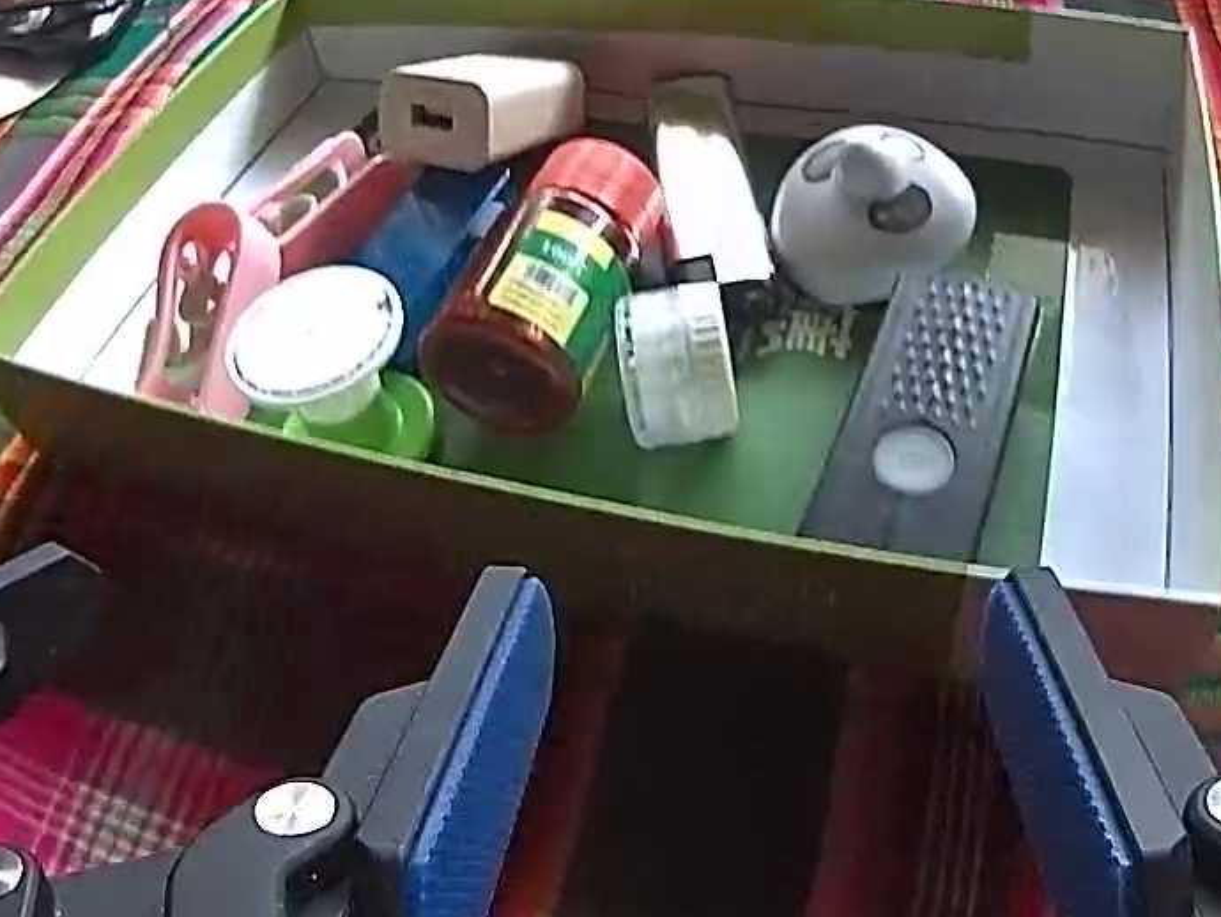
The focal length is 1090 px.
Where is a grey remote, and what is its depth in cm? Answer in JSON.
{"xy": [906, 480], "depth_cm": 16.5}
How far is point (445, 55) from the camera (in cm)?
28.4
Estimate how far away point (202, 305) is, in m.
0.206
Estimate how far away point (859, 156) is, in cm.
22.0
